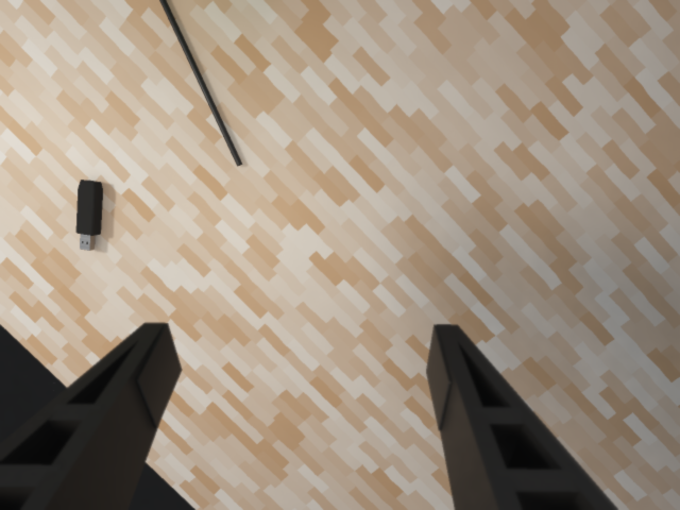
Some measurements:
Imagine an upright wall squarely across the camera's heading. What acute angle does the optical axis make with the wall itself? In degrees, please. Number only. 10
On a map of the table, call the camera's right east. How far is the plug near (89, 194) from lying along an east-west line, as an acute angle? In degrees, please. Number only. 81
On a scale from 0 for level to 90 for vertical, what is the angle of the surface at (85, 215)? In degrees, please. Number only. 0
